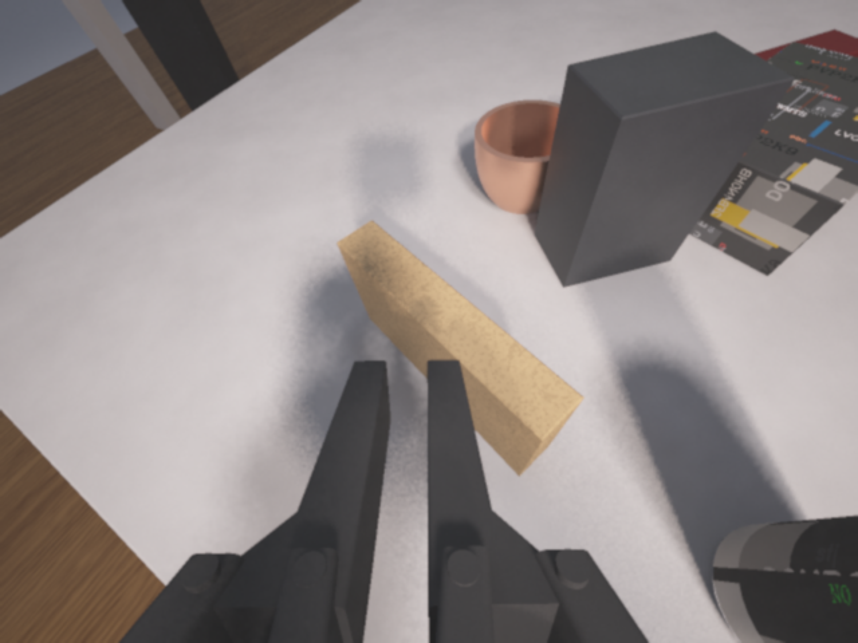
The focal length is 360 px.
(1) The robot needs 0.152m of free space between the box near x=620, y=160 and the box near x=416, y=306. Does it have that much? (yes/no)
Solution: No.
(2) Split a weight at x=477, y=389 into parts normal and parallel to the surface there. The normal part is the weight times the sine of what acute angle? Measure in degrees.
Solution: Approximately 1 deg.
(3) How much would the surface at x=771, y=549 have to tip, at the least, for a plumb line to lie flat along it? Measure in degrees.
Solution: Approximately 0 deg.
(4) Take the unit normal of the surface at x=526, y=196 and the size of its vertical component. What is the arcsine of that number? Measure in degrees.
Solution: Approximately 13 deg.
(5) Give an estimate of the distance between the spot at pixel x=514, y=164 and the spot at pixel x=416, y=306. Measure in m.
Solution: Approximately 0.133m.
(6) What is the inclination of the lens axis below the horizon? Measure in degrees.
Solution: Approximately 57 deg.
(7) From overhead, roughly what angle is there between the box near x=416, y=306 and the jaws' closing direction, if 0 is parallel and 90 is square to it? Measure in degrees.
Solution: Approximately 50 deg.
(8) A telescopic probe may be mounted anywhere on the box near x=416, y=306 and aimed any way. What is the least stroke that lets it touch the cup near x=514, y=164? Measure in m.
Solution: Approximately 0.099m.
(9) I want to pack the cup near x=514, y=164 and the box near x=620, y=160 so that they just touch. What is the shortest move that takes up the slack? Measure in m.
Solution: Approximately 0.009m.
